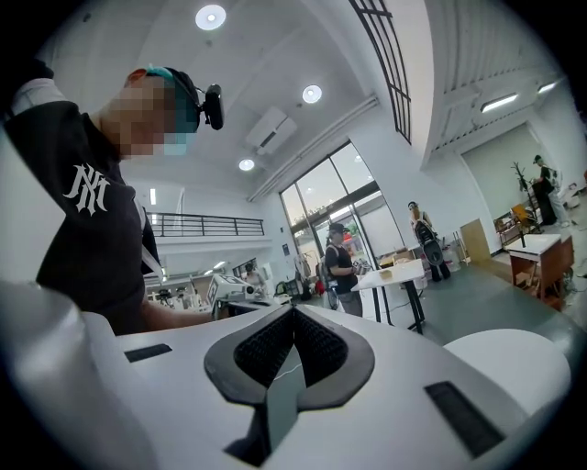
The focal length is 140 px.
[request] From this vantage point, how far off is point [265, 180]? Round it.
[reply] About 5.6 m.
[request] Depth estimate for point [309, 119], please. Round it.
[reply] About 3.8 m.
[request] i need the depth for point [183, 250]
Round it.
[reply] About 3.6 m.
